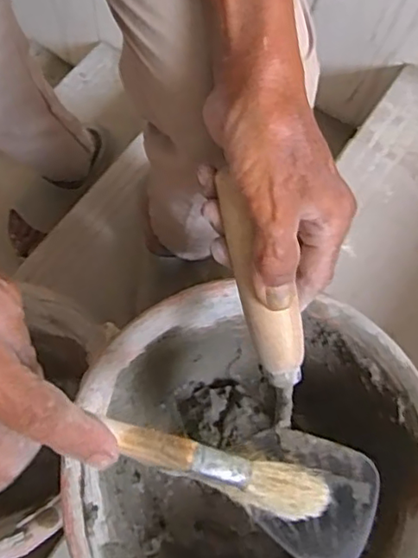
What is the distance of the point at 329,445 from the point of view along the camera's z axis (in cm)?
34.0

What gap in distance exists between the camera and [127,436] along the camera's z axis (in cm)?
26.5

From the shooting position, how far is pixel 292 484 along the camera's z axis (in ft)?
0.89

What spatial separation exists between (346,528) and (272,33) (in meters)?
0.29

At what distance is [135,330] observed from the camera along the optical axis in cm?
42.3

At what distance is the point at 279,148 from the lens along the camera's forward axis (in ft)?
0.92

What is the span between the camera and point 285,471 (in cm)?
27.3

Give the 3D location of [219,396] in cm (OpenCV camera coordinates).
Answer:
(0.8, 9.8, 52.9)

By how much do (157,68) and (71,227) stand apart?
1.626 ft

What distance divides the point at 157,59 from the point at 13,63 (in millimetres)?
346

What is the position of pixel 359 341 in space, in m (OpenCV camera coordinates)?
(0.108, 0.041, 0.439)

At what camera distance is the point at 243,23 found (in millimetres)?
272

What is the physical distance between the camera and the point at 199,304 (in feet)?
1.41

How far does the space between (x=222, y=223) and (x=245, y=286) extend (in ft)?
0.13

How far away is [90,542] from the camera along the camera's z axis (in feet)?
1.29

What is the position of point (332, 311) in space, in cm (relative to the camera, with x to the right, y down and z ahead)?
(9.0, 2.0, 44.0)

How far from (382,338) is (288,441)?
0.13m
